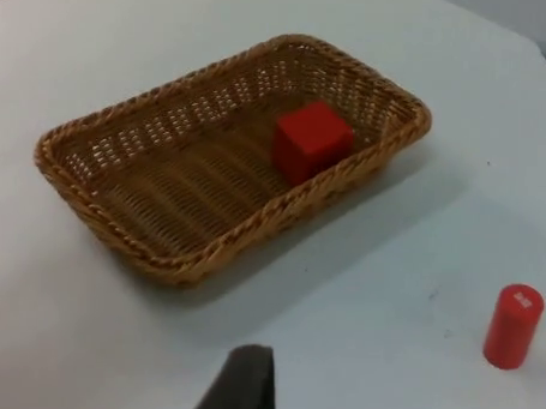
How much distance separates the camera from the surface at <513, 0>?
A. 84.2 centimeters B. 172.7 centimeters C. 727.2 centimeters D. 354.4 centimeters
A.
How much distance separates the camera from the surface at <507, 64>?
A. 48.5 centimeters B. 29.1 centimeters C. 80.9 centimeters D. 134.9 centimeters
C.
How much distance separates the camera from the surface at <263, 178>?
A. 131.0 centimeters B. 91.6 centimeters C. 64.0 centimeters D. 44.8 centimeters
C.
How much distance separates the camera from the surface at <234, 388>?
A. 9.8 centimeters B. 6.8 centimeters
A.
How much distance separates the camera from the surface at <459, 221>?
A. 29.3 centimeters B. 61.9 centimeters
B.
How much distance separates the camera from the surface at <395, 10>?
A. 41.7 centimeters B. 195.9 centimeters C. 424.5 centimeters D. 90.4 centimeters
D.
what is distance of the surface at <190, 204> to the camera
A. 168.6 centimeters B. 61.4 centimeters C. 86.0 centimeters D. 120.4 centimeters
B.
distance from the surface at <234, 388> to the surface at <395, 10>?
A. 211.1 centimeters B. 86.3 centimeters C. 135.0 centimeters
B.
